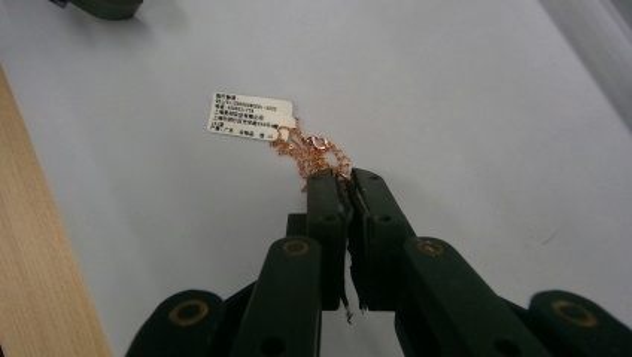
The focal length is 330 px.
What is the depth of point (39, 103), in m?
0.122
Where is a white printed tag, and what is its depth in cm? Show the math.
Position in the image: (246, 116)
Opposite edges: (213, 111), (294, 123)
Size in the image = √((294 - 213)² + (123 - 111)²) = 82 px
Physical size ≈ 3.0 cm
Distance from the camera = focal length · physical size / size in the image = 330 · 3.0 / 82 = 12.1 cm
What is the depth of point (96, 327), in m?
0.132
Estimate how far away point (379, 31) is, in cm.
12.0
